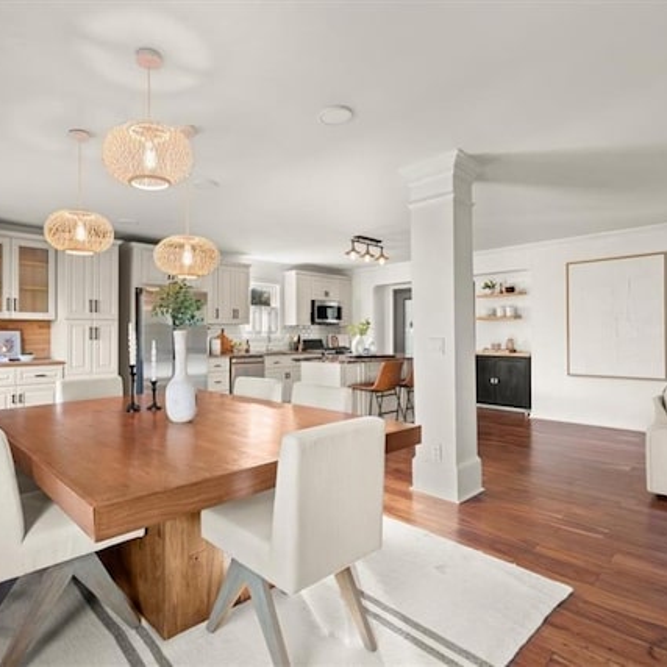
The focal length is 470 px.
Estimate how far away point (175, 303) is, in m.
2.561
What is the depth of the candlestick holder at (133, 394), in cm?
262.1
